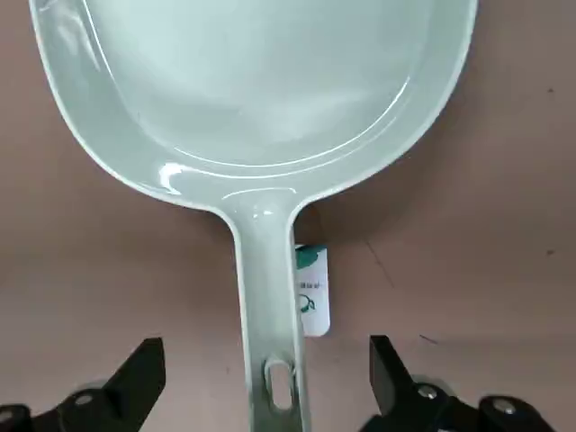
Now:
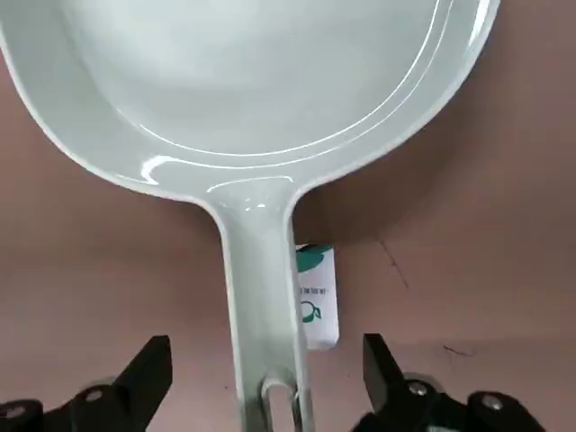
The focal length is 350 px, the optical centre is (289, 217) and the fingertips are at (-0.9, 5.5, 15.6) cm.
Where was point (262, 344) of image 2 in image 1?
[267, 338]
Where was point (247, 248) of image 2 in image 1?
[255, 252]
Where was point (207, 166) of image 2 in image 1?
[220, 176]
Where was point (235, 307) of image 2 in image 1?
[245, 306]
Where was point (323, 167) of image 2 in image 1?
[322, 182]
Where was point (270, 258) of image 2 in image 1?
[274, 259]
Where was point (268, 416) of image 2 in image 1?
[270, 391]
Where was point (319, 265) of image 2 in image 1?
[313, 264]
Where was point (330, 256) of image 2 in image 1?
[324, 256]
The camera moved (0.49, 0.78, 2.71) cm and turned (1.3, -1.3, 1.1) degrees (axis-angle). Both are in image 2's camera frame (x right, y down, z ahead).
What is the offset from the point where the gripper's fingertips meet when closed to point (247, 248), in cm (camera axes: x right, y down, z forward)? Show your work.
Match in image 1: (255, 252)
Lens distortion: small
With the camera's turn undone = (255, 252) rotated by (-1.3, 1.3, -1.1) degrees = (264, 261)
Disparity in x = 264 - 247 = 17 px
Pixels from centre = 264 - 289 = -25 px
Depth = (focal length · move right - pixels from centre · move ahead) / disparity = (350 · 0.49 - (-25) · 2.71) / 17 = (171.5 - (-67.75)) / 17 = 239.25 / 17 = 14.1 cm
Right of the camera = (x - centre x) · depth / focal length = (247 - 289) · 14.1 / 350 = -1.7 cm
Down from the camera = (y - centre y) · depth / focal length = (248 - 217) · 14.1 / 350 = 1.2 cm
Offset = (right, down, depth) - fingertips = (-1.7, 1.2, 14.1) - (-0.9, 5.5, 15.6) = (-0.8, -4.3, -1.5) cm
If I closed now, would that point be between the fingertips? no
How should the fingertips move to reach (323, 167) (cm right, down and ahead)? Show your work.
Match in image 1: (322, 182)
Lens distortion: small
With the camera's turn undone = (322, 182) rotated by (-1.3, 1.3, -1.1) degrees = (329, 189)
Disparity in y = 189 - 167 = 22 px
Pixels from centre = 189 - 217 = -28 px
Depth = (focal length · move down - pixels from centre · move ahead) / disparity = (350 · 0.78 - (-28) · 2.71) / 22 = (273 - (-75.88)) / 22 = 348.88 / 22 = 15.9 cm
Right of the camera = (x - centre x) · depth / focal length = (323 - 289) · 15.9 / 350 = 1.5 cm
Down from the camera = (y - centre y) · depth / focal length = (167 - 217) · 15.9 / 350 = -2.3 cm
Offset = (right, down, depth) - fingertips = (1.5, -2.3, 15.9) - (-0.9, 5.5, 15.6) = (2.4, -7.8, 0.3) cm
If I closed now, would that point be between the fingertips? no
